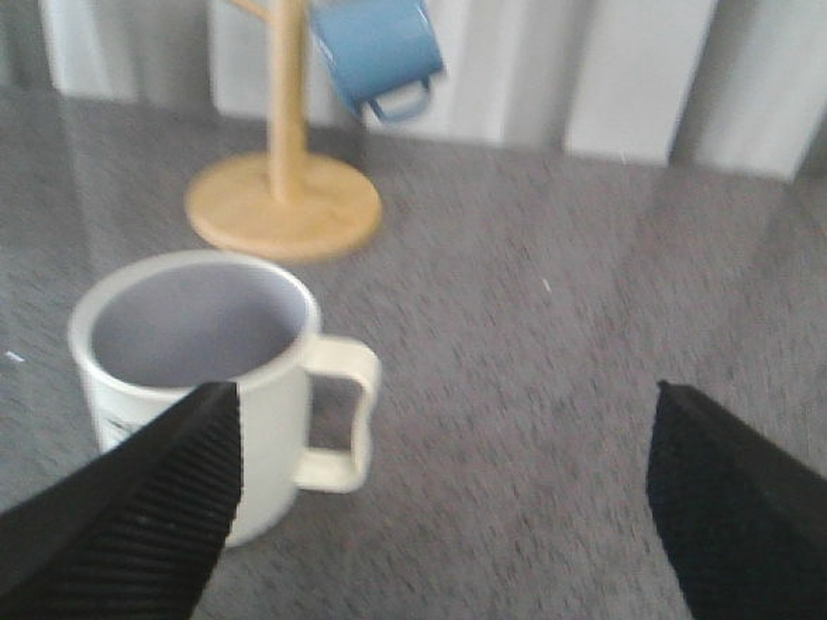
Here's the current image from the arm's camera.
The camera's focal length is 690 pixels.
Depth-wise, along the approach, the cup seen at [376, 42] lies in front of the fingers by 330 millimeters.
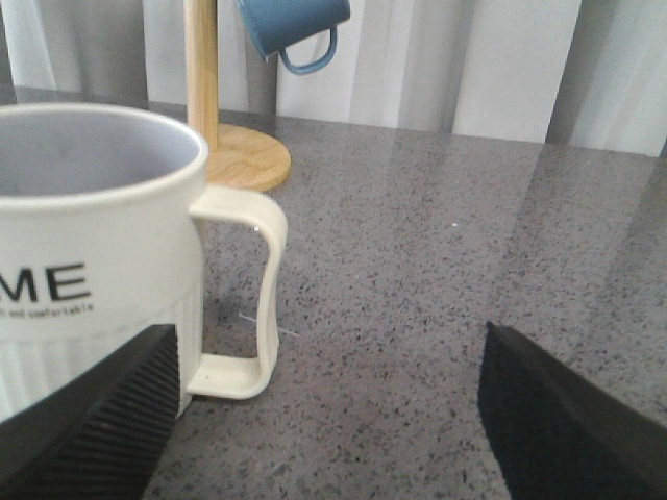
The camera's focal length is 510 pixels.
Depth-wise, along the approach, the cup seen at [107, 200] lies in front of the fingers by 20 millimeters.
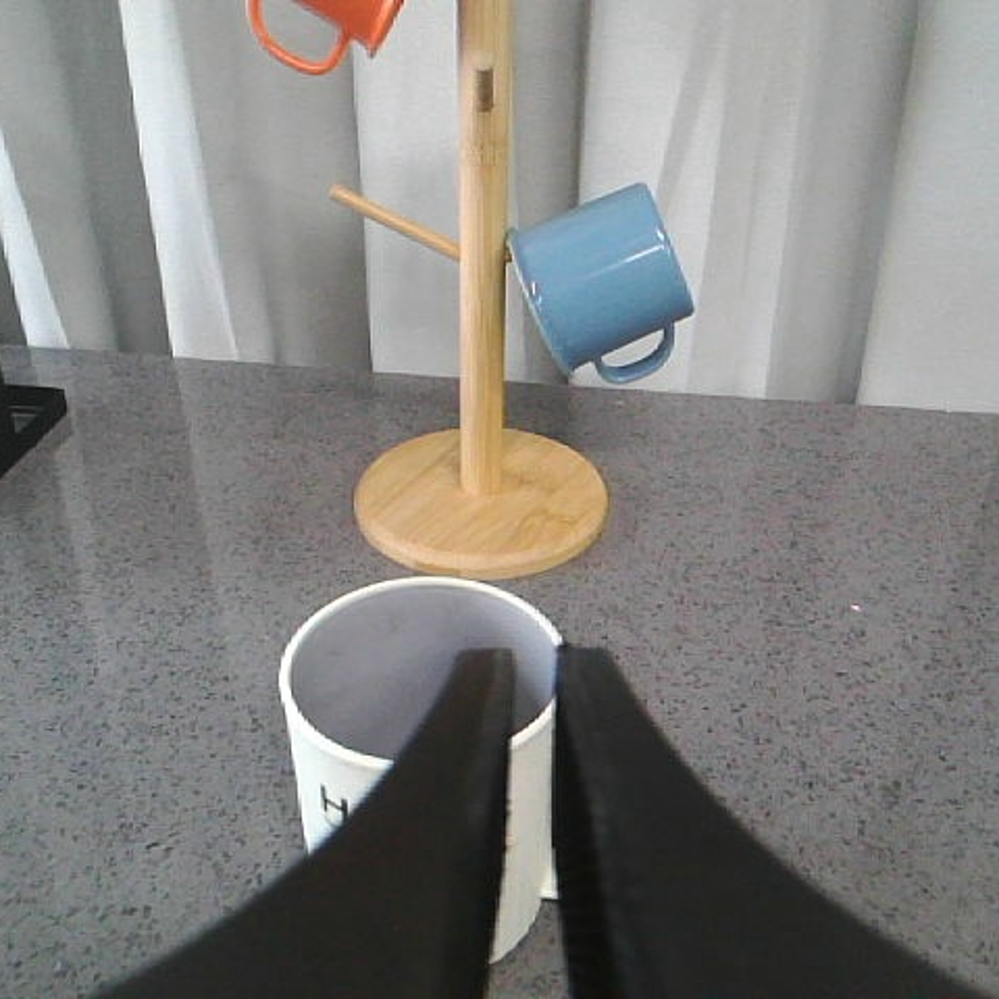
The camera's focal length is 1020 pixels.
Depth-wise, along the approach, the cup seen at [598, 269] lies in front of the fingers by 358 millimeters.
